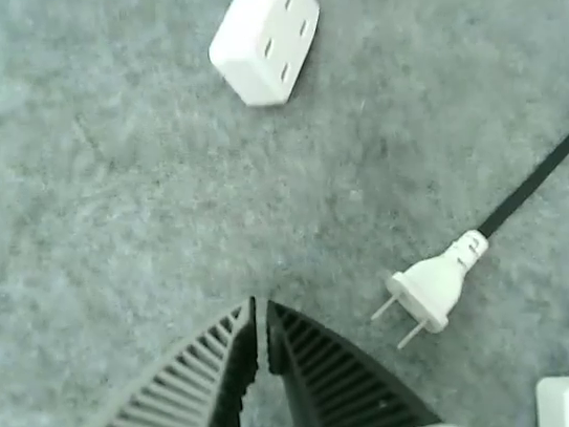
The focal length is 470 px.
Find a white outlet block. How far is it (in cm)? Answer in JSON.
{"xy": [260, 46], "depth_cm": 15.5}
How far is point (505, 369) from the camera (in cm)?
15.8
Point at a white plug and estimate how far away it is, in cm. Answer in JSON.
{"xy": [428, 290], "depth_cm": 15.2}
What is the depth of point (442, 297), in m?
0.152
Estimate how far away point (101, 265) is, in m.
0.157
